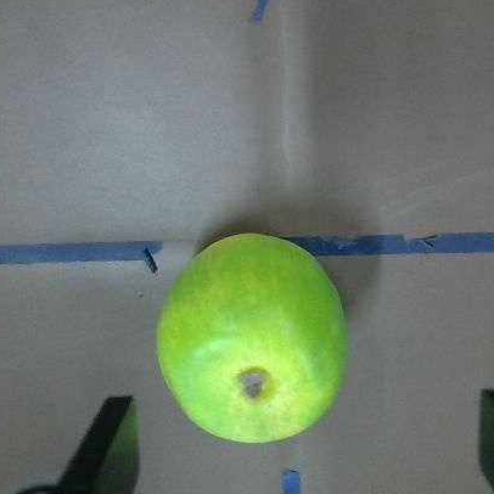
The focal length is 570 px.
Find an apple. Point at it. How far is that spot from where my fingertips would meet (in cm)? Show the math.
Where the fingertips would meet: pixel (304, 405), depth ≈ 16.0 cm
Apple: pixel (253, 330), depth ≈ 20.0 cm
Forward = object depth - fingertip depth = 20.0 - 16.0 = 4.0 cm
Right of the fingertips ≈ -1.5 cm
Down from the fingertips ≈ -1.2 cm
Straight-line distance = sqrt(forward^2 + right^2 + down^2) = sqrt(4.0^2 + (-1.5)^2 + (-1.2)^2) = 4.4 cm
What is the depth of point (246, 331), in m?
0.200
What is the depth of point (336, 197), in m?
0.246
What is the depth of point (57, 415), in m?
0.306
